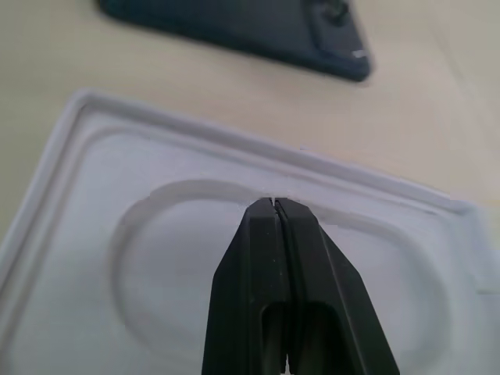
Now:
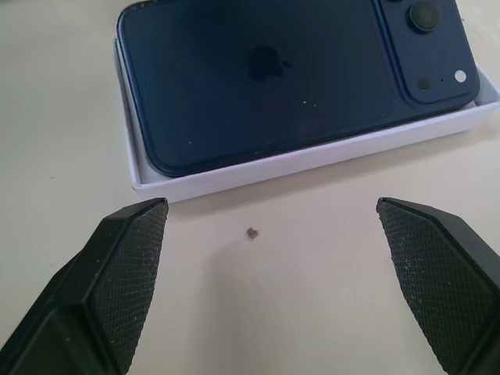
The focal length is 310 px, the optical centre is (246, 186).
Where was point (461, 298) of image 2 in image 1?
on the gripper
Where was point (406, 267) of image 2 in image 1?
on the gripper
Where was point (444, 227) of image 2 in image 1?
on the gripper
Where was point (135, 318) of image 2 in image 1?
on the gripper
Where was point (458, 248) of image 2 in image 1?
on the gripper
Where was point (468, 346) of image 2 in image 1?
on the gripper
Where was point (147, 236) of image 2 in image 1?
on the gripper
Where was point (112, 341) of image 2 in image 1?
on the gripper
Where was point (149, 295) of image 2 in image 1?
on the gripper
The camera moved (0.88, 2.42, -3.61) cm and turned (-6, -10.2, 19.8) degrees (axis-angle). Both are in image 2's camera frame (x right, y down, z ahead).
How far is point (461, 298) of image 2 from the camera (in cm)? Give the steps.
Same point in image 1: it moves with the camera, so can't triangulate
Depth ≈ 6.3 cm
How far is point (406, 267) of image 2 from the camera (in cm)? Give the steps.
Same point in image 1: it moves with the camera, so can't triangulate
Depth ≈ 8.5 cm
